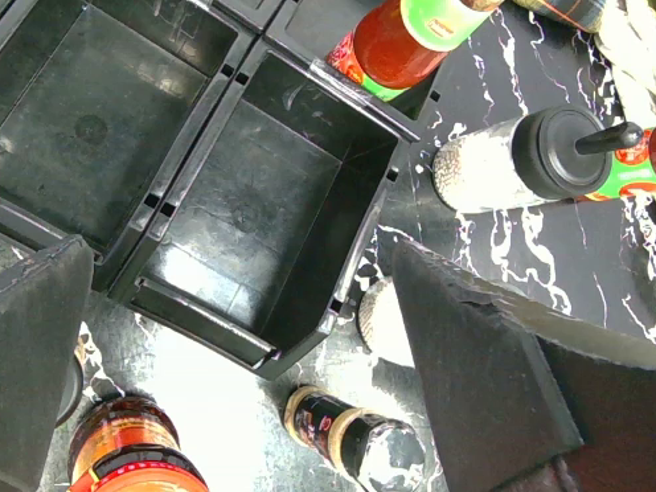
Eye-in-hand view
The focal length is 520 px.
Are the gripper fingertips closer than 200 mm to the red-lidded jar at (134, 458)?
Yep.

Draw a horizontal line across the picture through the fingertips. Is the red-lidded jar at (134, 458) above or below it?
Below.

